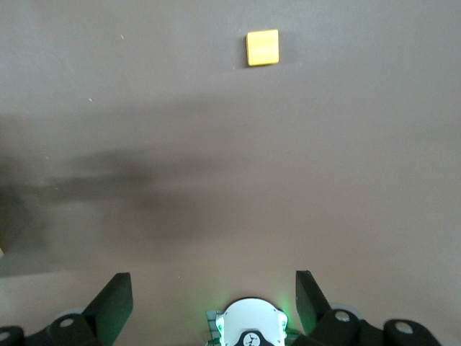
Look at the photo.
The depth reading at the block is 47 cm.
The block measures 5 cm across.
